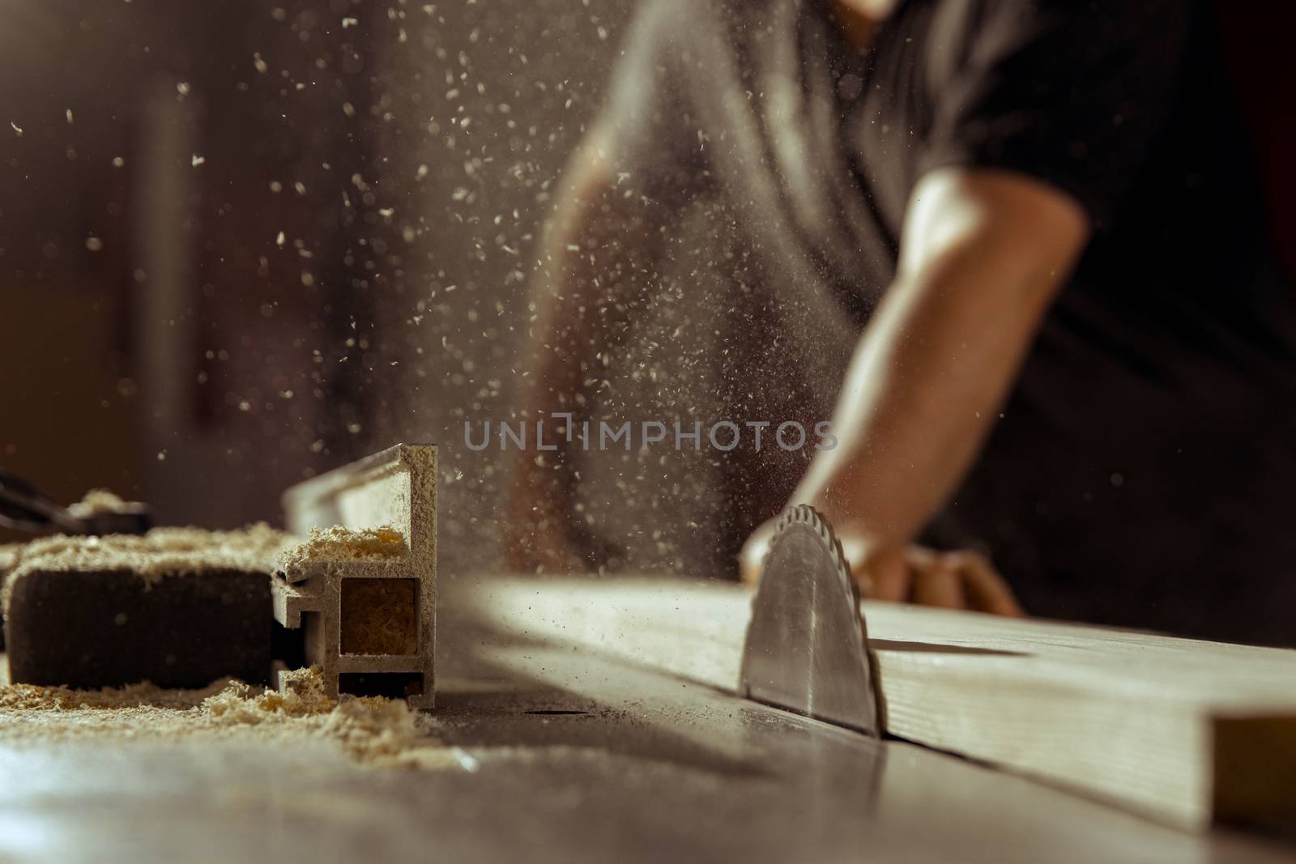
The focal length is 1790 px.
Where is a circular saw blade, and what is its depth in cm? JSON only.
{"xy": [809, 628], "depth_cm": 63.2}
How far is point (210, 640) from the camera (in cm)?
70.4
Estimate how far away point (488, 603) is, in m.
0.90
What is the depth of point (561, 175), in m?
0.80
